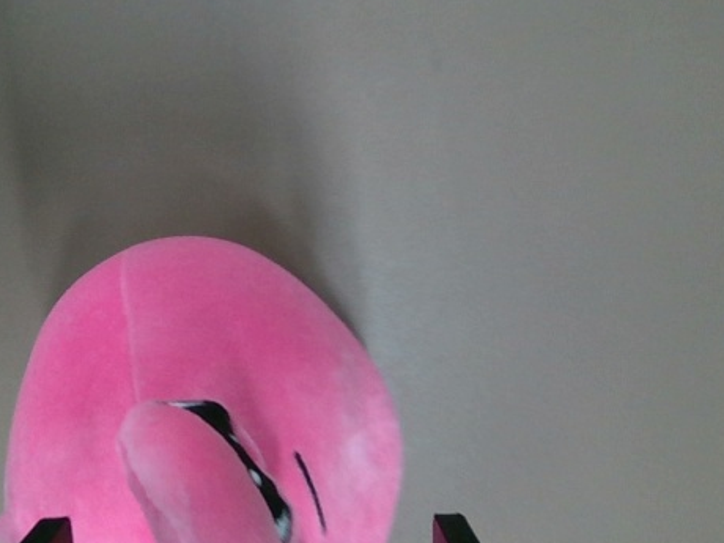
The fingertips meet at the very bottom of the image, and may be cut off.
The approach-axis offset between the TCP and the toy at x=205, y=421 is 5 mm.
The side-to-side move that centers the gripper on the toy at x=205, y=421 is 13 mm left.
